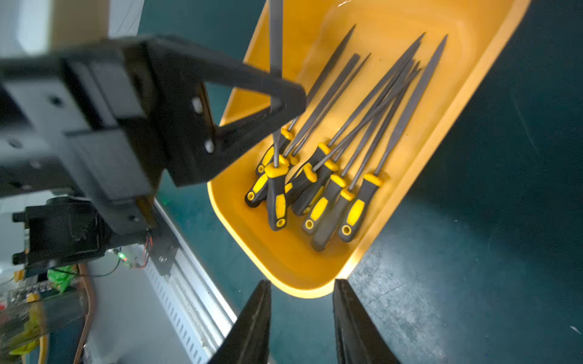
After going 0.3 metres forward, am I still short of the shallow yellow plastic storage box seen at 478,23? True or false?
False.
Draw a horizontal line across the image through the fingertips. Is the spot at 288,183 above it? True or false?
True.
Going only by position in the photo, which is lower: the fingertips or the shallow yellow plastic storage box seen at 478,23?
In the photo, the fingertips appear lower than the shallow yellow plastic storage box seen at 478,23.
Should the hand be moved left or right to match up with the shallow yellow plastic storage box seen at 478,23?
That's right.
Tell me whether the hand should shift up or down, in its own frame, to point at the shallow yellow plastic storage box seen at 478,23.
Go up.
